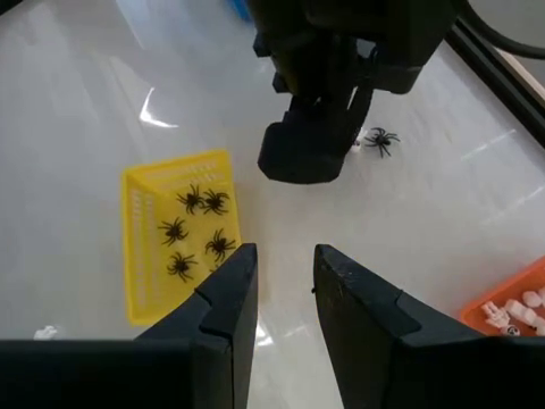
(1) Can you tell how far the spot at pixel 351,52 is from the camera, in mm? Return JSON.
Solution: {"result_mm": 250}
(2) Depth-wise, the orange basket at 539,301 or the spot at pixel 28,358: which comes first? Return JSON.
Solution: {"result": "spot at pixel 28,358"}
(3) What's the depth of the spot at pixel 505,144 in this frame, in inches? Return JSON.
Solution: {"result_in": 14.7}
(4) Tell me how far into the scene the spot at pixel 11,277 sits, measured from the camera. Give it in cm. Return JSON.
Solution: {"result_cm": 41.5}
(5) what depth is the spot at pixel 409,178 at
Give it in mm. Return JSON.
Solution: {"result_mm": 379}
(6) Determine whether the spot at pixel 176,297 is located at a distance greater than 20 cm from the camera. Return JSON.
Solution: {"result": true}
